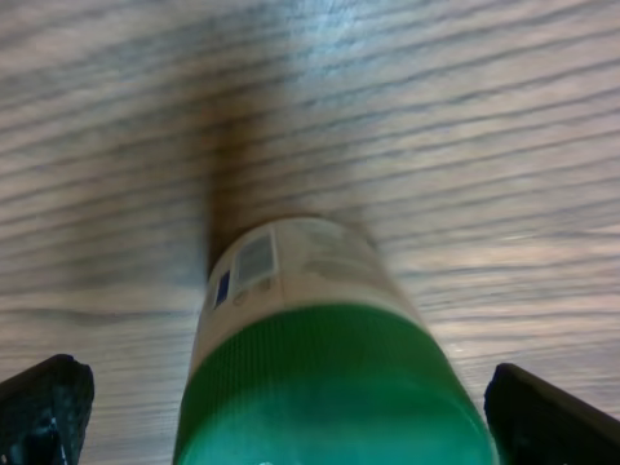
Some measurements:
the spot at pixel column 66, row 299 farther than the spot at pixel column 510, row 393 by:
0.060m
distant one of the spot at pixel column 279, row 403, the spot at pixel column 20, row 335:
The spot at pixel column 20, row 335
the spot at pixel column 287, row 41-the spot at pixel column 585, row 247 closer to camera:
The spot at pixel column 287, row 41
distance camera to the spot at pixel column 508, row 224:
0.160m
